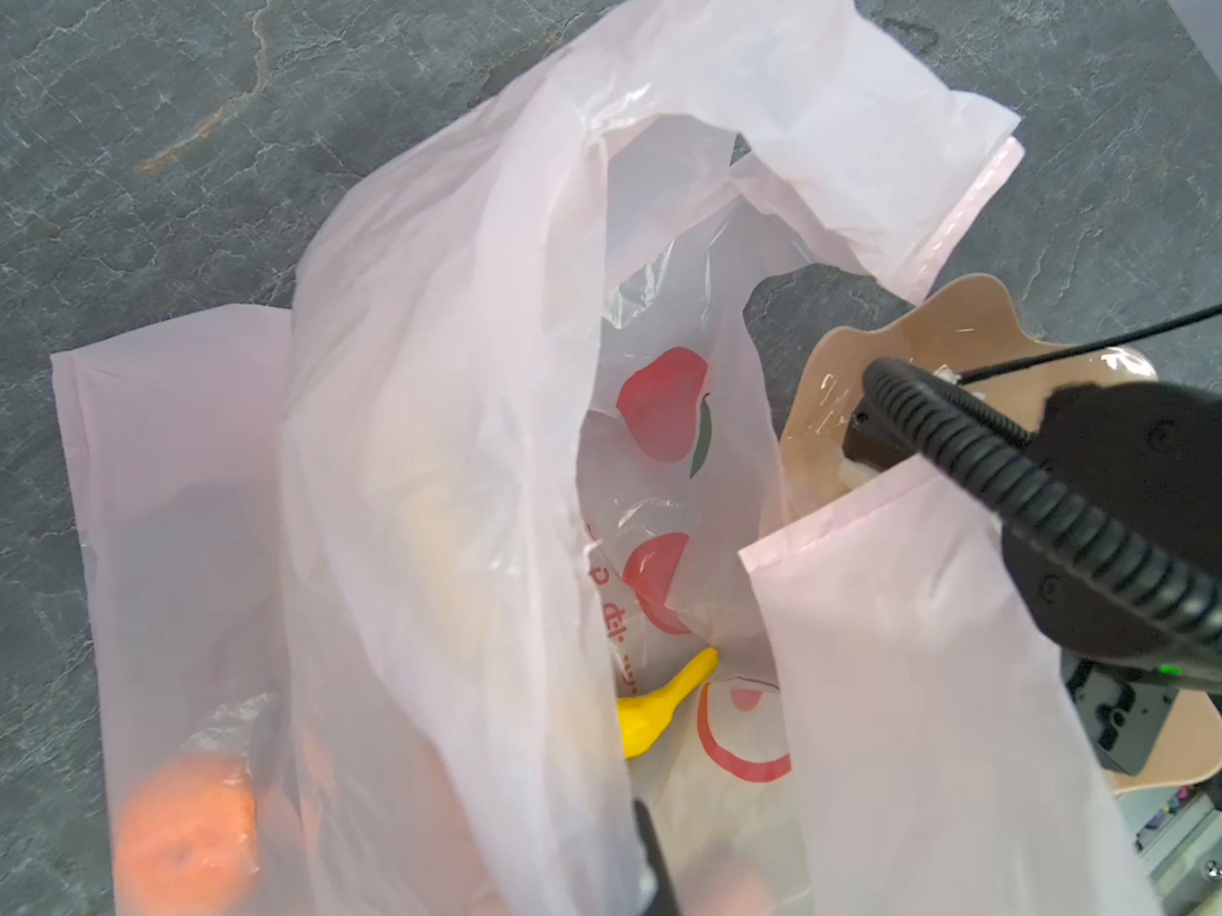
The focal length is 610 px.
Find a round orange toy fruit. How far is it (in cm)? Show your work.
Location: (189, 841)
Edges: (115, 841), (255, 838)
Apparent size = √((255 − 115)² + (841 − 838)²) = 140 px
Actual size ≈ 5.7 cm
Distance = focal length × actual size / apparent size = 610 × 5.7 / 140 = 24.8 cm
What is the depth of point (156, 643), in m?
0.275
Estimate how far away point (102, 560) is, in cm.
27.8
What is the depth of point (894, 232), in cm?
13.9
